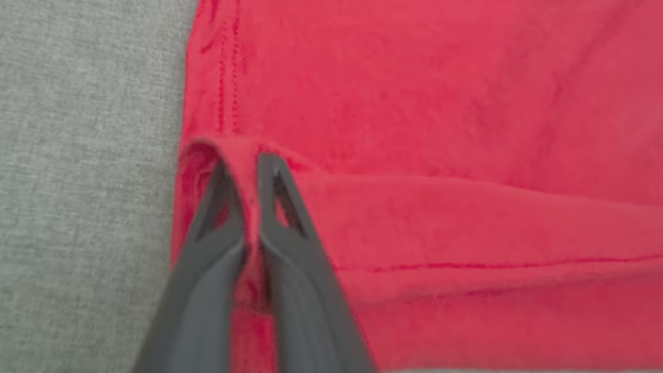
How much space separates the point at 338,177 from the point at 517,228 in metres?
0.059

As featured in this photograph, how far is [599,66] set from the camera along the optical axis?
213mm

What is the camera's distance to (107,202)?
0.119m

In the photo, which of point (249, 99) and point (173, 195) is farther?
point (249, 99)

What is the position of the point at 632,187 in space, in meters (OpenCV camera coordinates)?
(0.114, 0.000, 0.192)

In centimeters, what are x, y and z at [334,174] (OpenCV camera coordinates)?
(0.1, -0.4, 14.7)

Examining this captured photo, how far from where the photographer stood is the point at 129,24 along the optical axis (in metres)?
0.140

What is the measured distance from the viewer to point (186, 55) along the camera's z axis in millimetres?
140

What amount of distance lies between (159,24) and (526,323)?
152 millimetres

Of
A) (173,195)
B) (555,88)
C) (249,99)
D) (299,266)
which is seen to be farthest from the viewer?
(555,88)

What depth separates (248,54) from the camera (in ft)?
0.496

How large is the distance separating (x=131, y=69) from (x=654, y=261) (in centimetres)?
18.4

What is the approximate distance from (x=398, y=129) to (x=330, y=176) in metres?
0.039

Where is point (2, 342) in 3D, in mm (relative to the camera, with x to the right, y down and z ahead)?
(-77, 37, 100)

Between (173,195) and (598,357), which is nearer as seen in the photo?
(173,195)

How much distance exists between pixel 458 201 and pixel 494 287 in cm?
2.7

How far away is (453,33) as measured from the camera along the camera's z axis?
0.194m

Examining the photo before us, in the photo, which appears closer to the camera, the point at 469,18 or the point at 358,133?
the point at 358,133

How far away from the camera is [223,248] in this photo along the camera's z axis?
76 millimetres

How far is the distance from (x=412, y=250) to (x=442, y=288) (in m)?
0.013

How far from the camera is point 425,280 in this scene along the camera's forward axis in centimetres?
13.7

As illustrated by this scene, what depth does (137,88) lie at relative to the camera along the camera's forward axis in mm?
133

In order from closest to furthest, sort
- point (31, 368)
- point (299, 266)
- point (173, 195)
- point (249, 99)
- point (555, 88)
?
point (299, 266) < point (31, 368) < point (173, 195) < point (249, 99) < point (555, 88)
